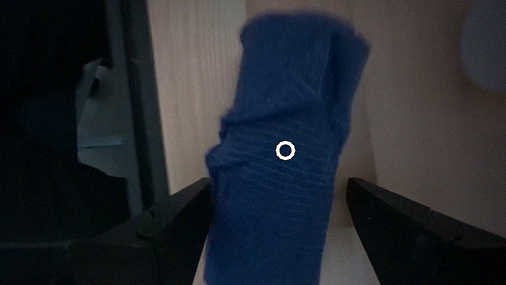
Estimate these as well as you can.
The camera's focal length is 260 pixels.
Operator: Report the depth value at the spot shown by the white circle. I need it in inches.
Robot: 3.2
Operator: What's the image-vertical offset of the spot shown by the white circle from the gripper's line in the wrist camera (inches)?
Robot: up by 1.0
